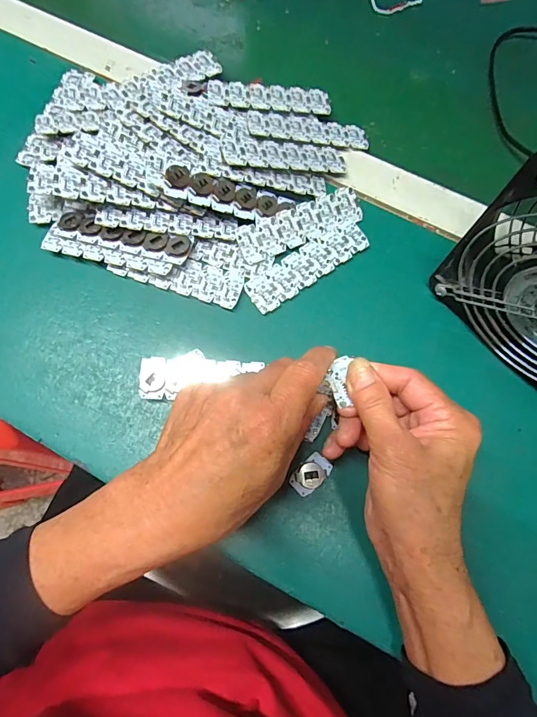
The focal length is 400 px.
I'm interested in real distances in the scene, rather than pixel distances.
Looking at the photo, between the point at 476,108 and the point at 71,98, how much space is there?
36.8 centimetres

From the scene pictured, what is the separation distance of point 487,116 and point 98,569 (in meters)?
0.47

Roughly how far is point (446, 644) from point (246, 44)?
0.50m

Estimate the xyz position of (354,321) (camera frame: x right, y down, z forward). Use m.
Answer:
(0.067, -0.029, 0.311)

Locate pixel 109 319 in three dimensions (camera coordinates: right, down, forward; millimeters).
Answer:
(-122, -30, 307)

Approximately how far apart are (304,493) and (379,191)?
0.836 feet

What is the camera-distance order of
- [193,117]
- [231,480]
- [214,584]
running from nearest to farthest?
[231,480], [193,117], [214,584]

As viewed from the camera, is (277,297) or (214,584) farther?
(214,584)

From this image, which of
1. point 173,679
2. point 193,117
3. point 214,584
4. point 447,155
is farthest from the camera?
point 214,584

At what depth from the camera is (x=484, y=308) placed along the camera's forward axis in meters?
0.28

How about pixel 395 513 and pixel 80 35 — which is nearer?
pixel 395 513

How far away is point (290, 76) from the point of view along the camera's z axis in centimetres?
38.2

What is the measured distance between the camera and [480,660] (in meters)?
0.20

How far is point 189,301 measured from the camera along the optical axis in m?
0.31

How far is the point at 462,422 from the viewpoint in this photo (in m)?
0.21

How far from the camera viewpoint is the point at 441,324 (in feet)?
1.01

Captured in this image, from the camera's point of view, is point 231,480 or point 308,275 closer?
point 231,480

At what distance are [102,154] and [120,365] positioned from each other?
159 millimetres

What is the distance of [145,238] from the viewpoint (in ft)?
1.01

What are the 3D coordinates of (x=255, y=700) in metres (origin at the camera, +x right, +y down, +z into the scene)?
(-0.009, 0.248, 0.290)

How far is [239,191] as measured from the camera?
1.029ft

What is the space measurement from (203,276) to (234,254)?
31 mm

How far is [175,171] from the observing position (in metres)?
0.29
